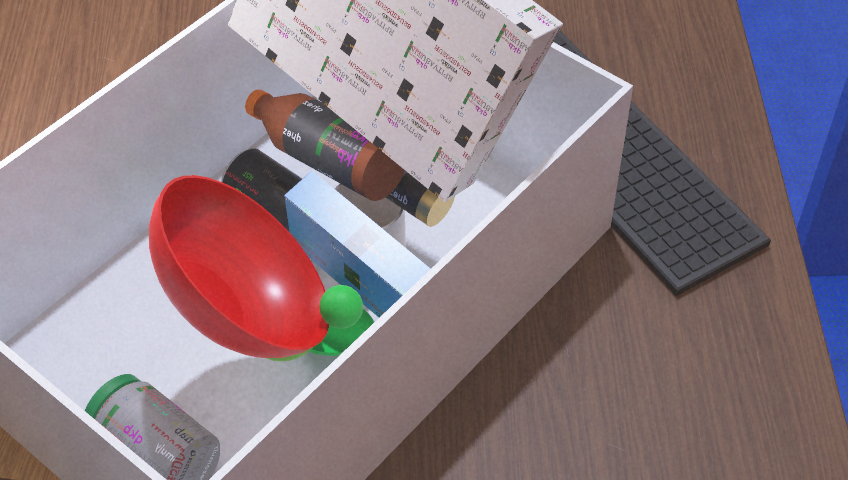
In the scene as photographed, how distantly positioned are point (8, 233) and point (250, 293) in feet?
0.829

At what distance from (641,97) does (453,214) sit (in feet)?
0.968

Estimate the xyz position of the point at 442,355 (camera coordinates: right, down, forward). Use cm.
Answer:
(1.8, 11.1, 127.4)

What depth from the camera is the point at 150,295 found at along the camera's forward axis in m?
1.419

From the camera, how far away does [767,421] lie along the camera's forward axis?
131.9cm

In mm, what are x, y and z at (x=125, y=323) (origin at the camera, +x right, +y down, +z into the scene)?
(-314, 88, 1396)

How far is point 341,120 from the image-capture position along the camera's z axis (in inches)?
52.69

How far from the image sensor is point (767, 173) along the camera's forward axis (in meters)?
1.524

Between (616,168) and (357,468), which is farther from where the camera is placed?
(616,168)

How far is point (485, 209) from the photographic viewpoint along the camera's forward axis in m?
1.490

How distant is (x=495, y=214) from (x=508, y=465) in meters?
0.259

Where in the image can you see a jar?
(155, 429)

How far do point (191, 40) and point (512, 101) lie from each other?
0.359 m

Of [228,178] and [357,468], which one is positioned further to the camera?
[228,178]

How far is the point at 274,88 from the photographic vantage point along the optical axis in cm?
153.1

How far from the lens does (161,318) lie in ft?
4.592

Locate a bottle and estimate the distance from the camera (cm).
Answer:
(325, 142), 132.8 cm

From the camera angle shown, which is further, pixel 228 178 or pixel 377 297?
pixel 228 178

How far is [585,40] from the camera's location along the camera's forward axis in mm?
1665
